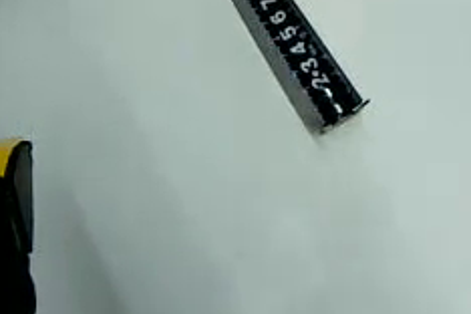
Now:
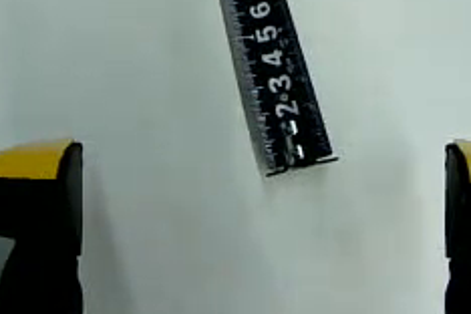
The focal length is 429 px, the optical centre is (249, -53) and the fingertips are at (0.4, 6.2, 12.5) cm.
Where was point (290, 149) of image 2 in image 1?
[332, 109]
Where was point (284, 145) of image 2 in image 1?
[327, 107]
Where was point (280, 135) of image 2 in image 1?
[322, 101]
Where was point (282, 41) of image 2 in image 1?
[302, 34]
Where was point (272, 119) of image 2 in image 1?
[312, 92]
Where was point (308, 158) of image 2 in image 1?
[346, 110]
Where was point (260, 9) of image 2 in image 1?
[278, 16]
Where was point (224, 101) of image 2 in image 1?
[268, 94]
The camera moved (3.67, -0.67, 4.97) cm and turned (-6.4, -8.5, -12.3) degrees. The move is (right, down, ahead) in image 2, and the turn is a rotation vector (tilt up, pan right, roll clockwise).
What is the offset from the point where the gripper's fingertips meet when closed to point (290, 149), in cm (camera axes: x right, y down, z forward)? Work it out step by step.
In image 1: (332, 109)
Lens distortion: significant, but it mostly cancels in the depth
Without the rotation = (332, 109) rotated by (6.4, 8.5, 12.3) degrees = (364, 81)
Shift in x = 364 − 290 = 74 px
Pixels from centre = 364 − 249 = 115 px
Depth = (focal length × move right − pixels from centre × move ahead) / shift = (429 × 3.67 − 115 × 4.97) / 74 = (1574.43 − 571.55) / 74 = 1002.88 / 74 = 13.6 cm
Right of the camera ≈ 1.4 cm
Down from the camera ≈ 7.0 cm
Offset = (right, down, depth) − fingertips = (1.4, 7.0, 13.6) − (0.4, 6.2, 12.5) = (1.0, 0.8, 1.1) cm
Is that point where the fingertips would close? maybe
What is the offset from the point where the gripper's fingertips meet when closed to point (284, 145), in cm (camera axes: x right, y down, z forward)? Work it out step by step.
In image 1: (327, 107)
Lens distortion: significant, but it mostly cancels in the depth
Without the rotation = (327, 107) rotated by (6.4, 8.5, 12.3) degrees = (359, 78)
Shift in x = 359 − 284 = 75 px
Pixels from centre = 359 − 249 = 110 px
Depth = (focal length × move right − pixels from centre × move ahead) / shift = (429 × 3.67 − 110 × 4.97) / 75 = (1574.43 − 546.7) / 75 = 1027.73 / 75 = 13.7 cm
Right of the camera ≈ 1.2 cm
Down from the camera ≈ 6.8 cm
Offset = (right, down, depth) − fingertips = (1.2, 6.8, 13.7) − (0.4, 6.2, 12.5) = (0.8, 0.6, 1.2) cm
Is that point where the fingertips would close? maybe
